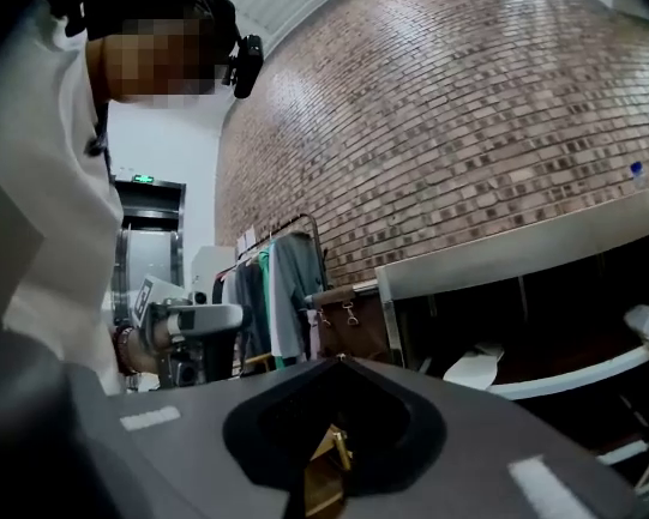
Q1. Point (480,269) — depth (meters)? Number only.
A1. 0.251

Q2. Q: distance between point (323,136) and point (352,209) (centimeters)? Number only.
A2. 68.7

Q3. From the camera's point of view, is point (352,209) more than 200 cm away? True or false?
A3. False

